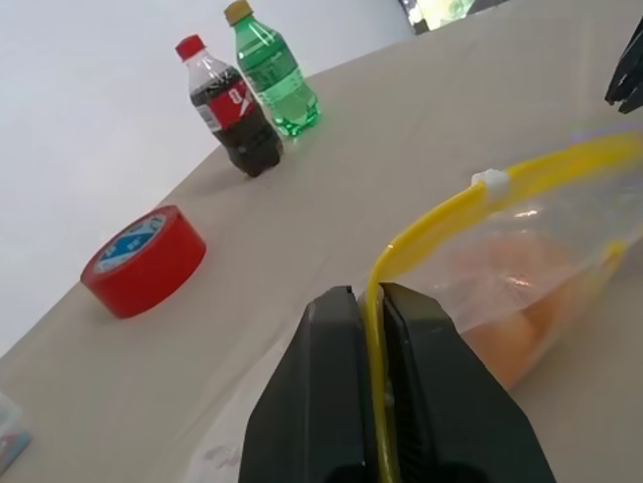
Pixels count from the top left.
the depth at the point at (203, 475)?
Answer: 0.248 meters
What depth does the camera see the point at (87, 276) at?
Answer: 0.464 meters
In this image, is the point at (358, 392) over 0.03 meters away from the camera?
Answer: Yes
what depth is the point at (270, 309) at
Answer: 0.341 meters
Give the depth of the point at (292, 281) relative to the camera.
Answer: 0.357 meters
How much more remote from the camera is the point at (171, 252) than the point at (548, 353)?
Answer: 0.248 meters
